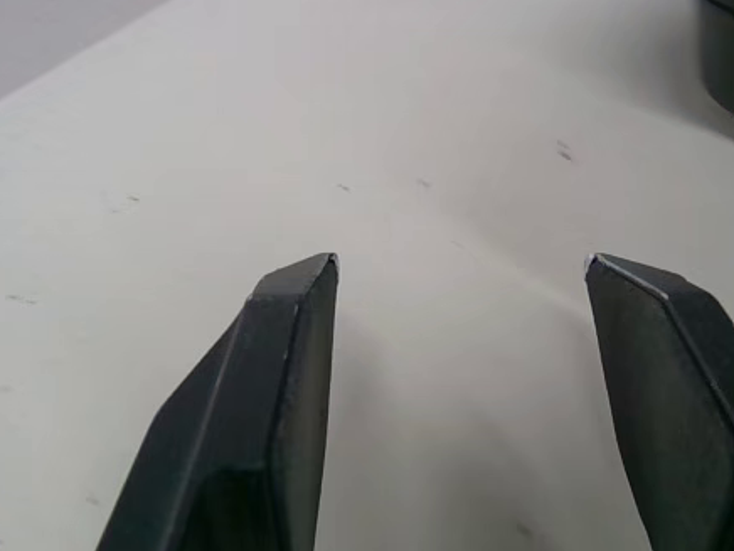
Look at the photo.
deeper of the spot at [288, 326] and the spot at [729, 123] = spot at [729, 123]
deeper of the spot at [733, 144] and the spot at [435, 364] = spot at [733, 144]
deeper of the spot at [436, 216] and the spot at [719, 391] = spot at [436, 216]
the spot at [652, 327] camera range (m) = 0.076
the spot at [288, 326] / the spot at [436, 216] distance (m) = 0.073
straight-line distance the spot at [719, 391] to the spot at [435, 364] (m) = 0.046
